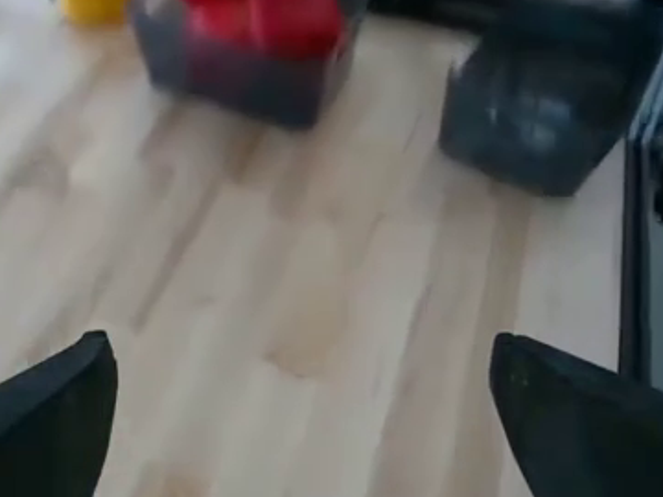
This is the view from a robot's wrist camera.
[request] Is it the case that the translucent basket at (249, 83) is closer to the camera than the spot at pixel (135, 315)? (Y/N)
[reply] N.
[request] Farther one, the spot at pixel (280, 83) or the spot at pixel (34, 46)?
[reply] The spot at pixel (34, 46).
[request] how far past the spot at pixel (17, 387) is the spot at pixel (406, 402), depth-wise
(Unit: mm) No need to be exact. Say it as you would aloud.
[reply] Three hundred twenty-nine millimetres.
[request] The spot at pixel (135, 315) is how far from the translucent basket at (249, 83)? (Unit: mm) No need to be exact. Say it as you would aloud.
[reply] Two hundred twenty-nine millimetres.
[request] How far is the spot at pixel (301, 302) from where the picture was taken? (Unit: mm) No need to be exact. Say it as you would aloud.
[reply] Four hundred forty-two millimetres.
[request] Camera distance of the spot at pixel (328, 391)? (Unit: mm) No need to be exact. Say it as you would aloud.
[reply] Four hundred four millimetres.
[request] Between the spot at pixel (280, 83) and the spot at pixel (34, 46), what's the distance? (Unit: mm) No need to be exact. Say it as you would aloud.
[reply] Two hundred eighty-five millimetres.
